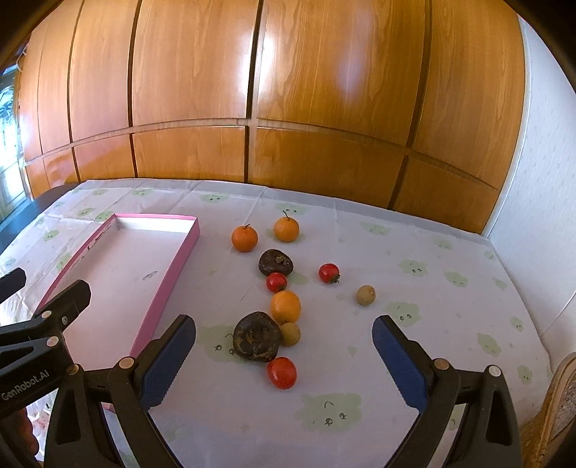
**Question:** What distance separates the point at (363, 367) from the camera? I need it in mm.
**Answer:** 205

**Question:** depth of the point at (207, 132)
I need it in mm.
**Answer:** 476

**Question:** i need the depth for the point at (280, 282)
I need it in mm.
**Answer:** 270

**Question:** Distance from camera: which is greater, the point at (244, 322) or the point at (292, 410)?
**Answer:** point at (244, 322)

**Question:** Please report the distance between the lens and the point at (103, 189). I need it in mm.
**Answer:** 481

**Question:** please estimate depth for the point at (211, 353)
I need it in mm.
**Answer:** 202

**Question:** Distance from the point at (280, 282) to the point at (363, 367)? I need it in mm.
**Answer:** 141

